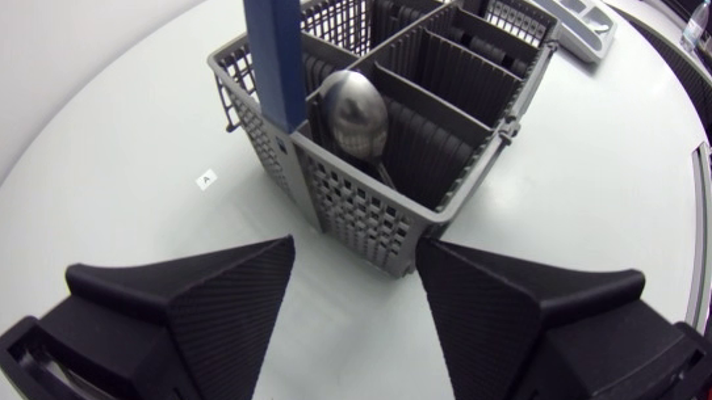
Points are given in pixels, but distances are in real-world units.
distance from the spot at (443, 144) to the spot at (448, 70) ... 62 mm.
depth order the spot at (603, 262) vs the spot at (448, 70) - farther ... The spot at (603, 262).
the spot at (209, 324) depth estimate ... 56 mm.
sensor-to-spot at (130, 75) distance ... 320 mm.
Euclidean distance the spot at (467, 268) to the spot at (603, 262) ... 233 mm.
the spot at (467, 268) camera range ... 74 mm.
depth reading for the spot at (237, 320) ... 69 mm.
